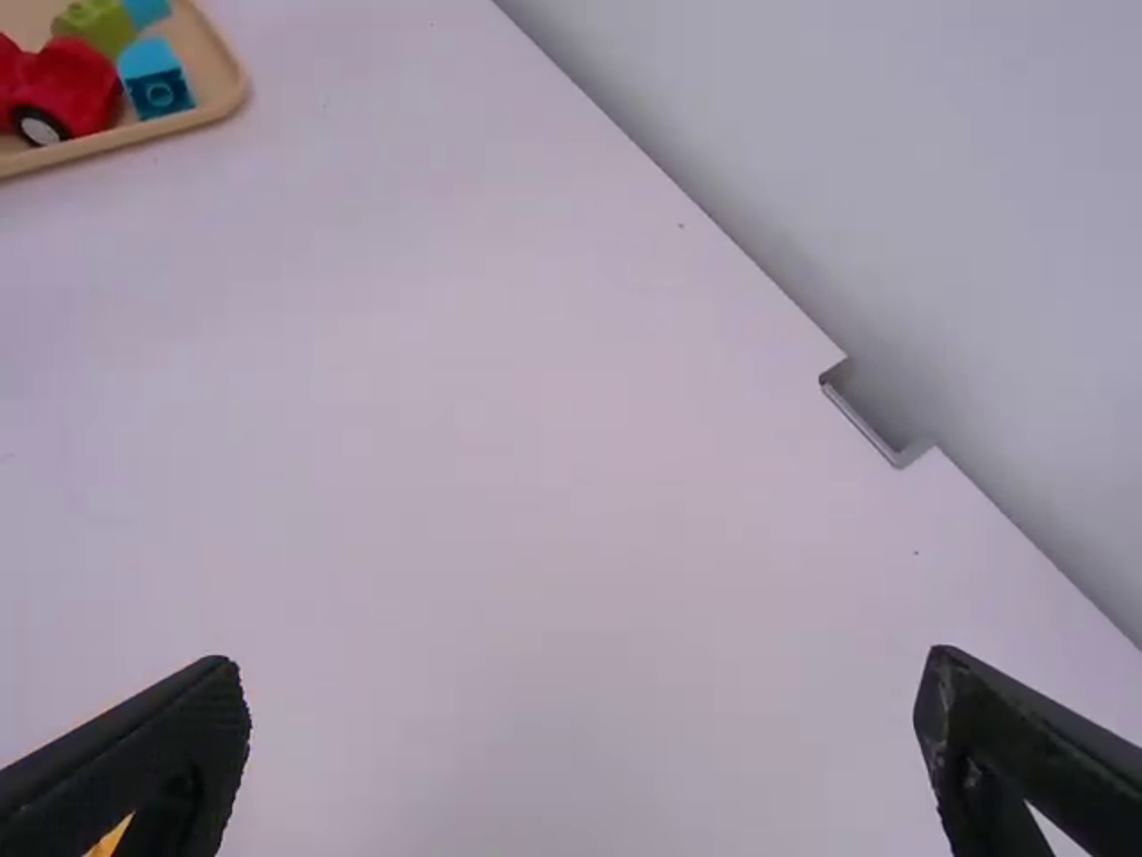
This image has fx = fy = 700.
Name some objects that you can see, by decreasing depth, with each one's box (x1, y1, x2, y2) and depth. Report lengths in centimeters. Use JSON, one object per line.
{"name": "wooden tray", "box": [0, 0, 248, 179], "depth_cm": 41.9}
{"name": "blue toy block", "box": [116, 36, 194, 120], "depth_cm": 38.0}
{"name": "red toy car", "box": [0, 34, 123, 146], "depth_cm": 36.7}

